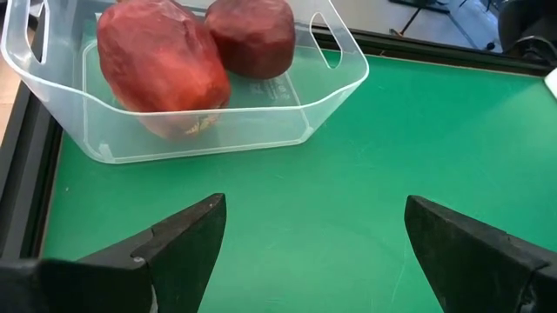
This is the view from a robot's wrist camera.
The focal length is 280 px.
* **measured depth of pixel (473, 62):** 0.430 m
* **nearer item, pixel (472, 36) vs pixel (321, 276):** Pixel (321, 276)
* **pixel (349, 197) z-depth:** 0.236 m
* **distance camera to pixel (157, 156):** 0.196 m
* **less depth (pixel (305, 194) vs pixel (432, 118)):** Pixel (305, 194)
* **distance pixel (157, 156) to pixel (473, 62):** 0.472 m
